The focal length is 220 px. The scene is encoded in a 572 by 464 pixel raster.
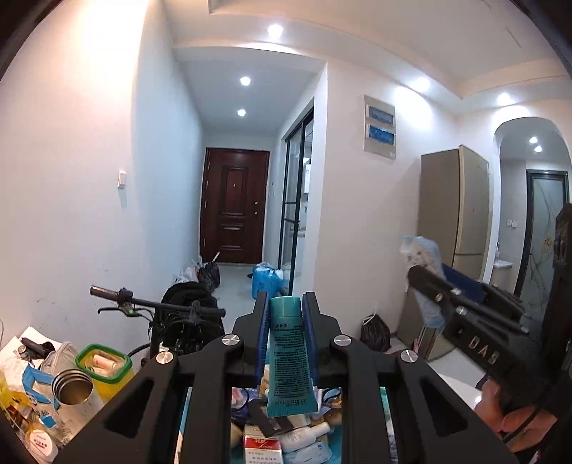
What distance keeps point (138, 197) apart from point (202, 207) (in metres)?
2.601

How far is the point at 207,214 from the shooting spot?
12.374ft

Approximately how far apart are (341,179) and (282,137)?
1.898 meters

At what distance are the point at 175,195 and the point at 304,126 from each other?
1580 millimetres

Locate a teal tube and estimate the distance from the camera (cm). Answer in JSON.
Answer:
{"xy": [289, 353], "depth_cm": 10.3}

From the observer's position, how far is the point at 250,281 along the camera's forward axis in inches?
127.83

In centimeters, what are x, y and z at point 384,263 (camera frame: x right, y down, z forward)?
(79.8, 18.6, 165.1)

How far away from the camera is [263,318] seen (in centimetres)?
9.7

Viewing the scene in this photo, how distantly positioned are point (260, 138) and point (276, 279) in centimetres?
258.9

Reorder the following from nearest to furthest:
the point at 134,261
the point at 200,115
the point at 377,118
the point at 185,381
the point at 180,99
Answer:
the point at 185,381
the point at 134,261
the point at 377,118
the point at 180,99
the point at 200,115

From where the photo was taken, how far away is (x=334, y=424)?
282mm

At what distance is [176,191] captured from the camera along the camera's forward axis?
2.138 meters

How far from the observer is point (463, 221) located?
3.924 feet

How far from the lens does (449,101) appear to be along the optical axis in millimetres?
1421

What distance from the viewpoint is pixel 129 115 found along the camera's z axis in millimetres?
847

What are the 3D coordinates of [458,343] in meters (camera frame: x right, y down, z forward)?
(0.089, 0.053, 0.078)

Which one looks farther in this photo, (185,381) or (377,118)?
(377,118)

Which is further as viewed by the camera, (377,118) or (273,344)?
(377,118)
